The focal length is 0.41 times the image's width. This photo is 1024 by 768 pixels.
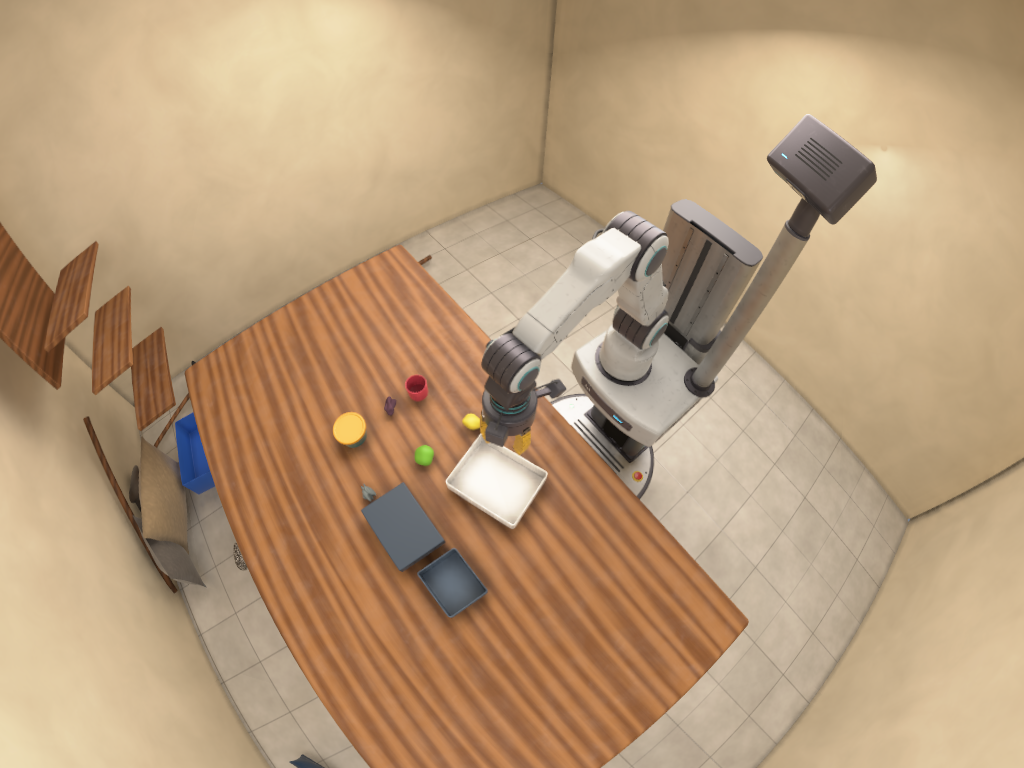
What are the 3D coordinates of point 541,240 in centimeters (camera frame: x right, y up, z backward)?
(20.0, 97.3, -274.7)

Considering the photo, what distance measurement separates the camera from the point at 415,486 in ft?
3.39

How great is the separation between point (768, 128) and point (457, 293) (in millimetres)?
1945

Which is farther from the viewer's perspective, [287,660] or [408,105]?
[408,105]

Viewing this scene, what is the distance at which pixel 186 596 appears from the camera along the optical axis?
4.793ft

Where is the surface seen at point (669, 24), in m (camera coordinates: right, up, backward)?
(0.801, 1.828, -1.491)

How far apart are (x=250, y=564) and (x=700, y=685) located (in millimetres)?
1786

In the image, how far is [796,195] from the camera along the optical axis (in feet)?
5.15

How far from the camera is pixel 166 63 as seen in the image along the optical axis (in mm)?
973

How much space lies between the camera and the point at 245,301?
85.95 inches

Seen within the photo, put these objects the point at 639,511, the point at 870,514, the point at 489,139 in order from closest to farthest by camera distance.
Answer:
the point at 639,511
the point at 870,514
the point at 489,139

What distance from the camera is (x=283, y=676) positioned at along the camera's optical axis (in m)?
1.34

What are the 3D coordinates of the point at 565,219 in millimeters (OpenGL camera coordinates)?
(388, 1192, -2886)

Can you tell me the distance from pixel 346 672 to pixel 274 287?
2237 millimetres

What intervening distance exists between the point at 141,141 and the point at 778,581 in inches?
142.09

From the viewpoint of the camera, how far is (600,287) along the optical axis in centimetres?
55.0

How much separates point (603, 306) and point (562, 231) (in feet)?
2.40

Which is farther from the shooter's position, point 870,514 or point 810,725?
point 870,514

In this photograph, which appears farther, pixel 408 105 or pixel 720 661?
pixel 408 105

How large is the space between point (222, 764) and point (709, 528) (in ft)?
7.77

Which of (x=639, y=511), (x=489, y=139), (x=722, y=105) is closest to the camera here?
(x=639, y=511)

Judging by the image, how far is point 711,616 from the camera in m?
0.86

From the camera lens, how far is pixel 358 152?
201.0 cm
